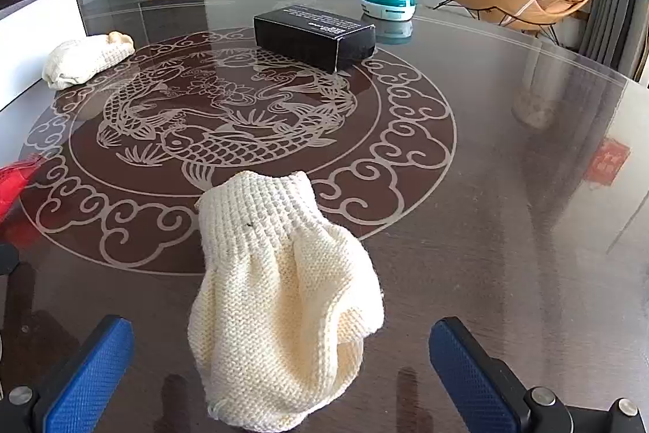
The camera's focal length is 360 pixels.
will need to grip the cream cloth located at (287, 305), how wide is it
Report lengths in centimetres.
5.8 cm
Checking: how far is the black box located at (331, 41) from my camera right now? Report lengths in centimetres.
26.1 cm
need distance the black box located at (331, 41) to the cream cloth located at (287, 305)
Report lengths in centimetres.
23.3 cm
